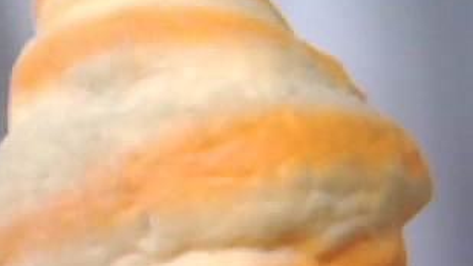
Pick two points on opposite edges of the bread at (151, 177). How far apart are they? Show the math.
Actual size ≈ 6.7 cm
Edge pixels: (7, 133), (406, 256)
Apparent size = √((406 − 7)² + (256 − 133)²) = 418 px
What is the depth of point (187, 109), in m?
0.106
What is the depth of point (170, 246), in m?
0.106
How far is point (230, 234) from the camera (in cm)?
10.5
